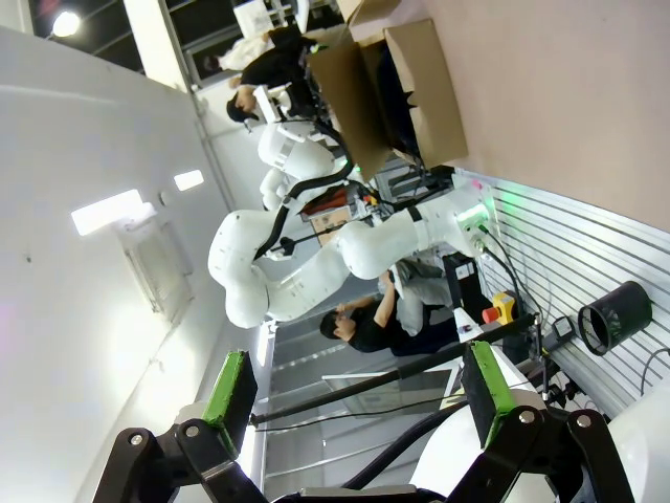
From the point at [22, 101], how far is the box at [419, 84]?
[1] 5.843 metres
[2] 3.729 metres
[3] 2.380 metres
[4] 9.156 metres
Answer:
3
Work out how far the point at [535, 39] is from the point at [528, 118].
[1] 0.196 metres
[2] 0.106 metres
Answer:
2
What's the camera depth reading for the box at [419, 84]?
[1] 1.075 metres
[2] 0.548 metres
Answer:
2
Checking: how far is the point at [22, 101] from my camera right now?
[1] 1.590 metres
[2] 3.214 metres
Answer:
1
